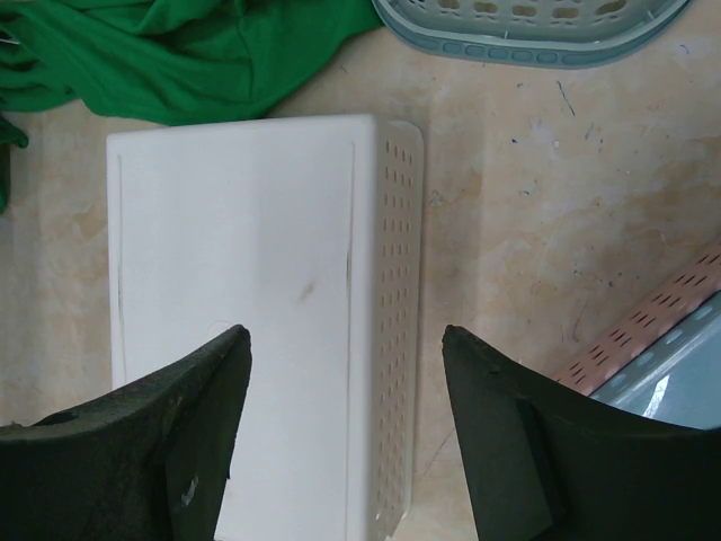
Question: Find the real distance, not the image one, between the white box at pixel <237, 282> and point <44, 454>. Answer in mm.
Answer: My estimate is 220 mm.

